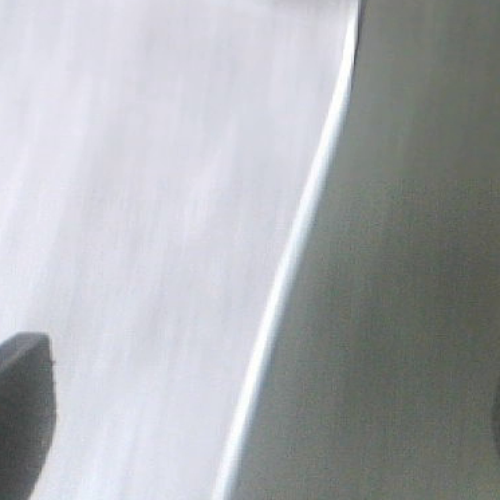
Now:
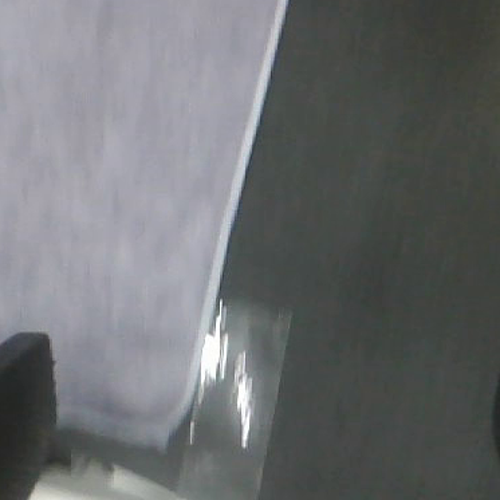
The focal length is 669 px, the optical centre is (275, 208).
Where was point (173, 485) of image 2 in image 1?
out of view
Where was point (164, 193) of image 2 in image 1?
out of view
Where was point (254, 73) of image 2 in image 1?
out of view
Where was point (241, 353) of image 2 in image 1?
out of view
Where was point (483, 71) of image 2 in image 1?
out of view
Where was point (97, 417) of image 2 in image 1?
out of view
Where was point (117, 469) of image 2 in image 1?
out of view
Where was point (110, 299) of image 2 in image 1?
out of view
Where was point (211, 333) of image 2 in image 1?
out of view
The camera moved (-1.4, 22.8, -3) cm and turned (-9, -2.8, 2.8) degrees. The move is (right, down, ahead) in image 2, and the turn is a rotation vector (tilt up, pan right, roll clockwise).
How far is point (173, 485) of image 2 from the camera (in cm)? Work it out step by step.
Same point in image 1: out of view, so can't triangulate
Depth by eye ≈ 34.9 cm
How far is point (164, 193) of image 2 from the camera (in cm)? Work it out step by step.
Same point in image 1: out of view, so can't triangulate
Depth by eye ≈ 34.1 cm
